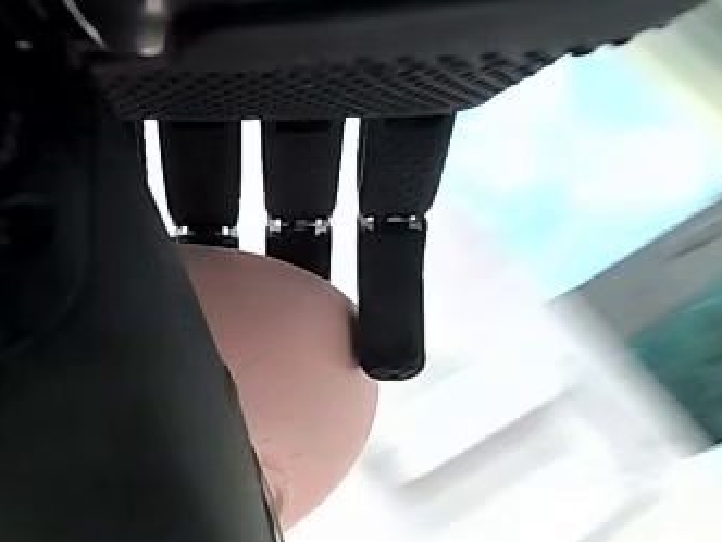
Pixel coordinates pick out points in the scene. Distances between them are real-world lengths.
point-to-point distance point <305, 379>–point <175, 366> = 7.8 centimetres
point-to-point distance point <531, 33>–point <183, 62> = 3.2 centimetres
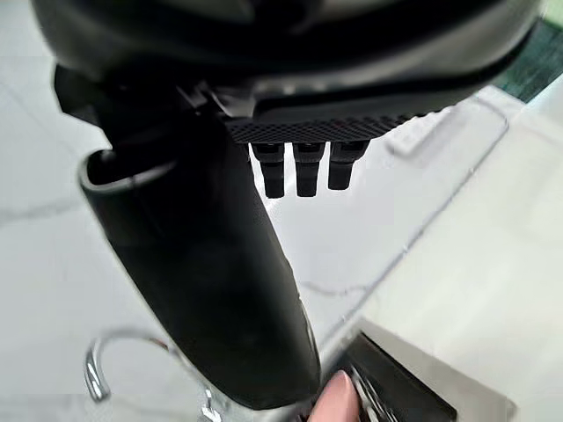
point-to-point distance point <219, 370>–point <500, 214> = 59.4 centimetres
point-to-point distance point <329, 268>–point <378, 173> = 24.8 centimetres
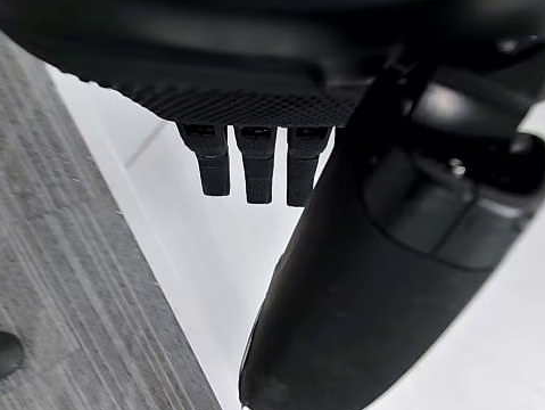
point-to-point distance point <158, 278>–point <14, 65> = 42.9 centimetres
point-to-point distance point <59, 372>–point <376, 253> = 63.1 centimetres
